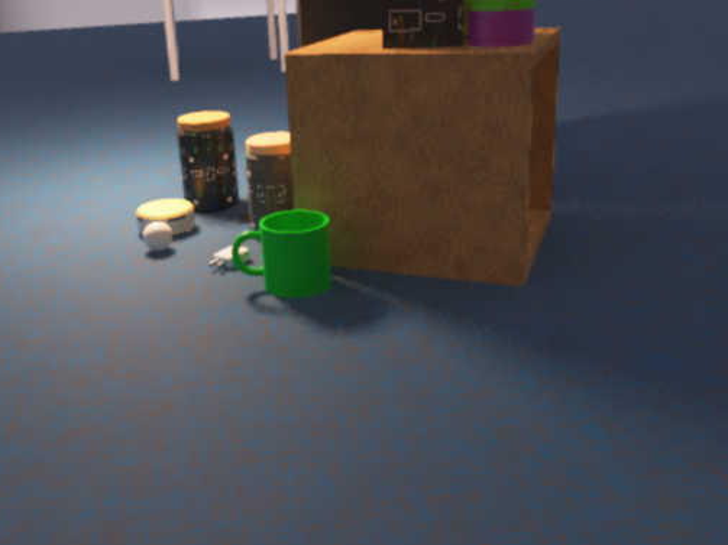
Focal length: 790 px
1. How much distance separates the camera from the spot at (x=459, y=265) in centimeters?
~95.5 cm.
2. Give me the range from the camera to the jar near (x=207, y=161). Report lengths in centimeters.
~119.9 cm.
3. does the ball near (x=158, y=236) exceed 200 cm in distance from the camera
No.
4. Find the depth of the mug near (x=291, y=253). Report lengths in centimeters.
~90.4 cm.
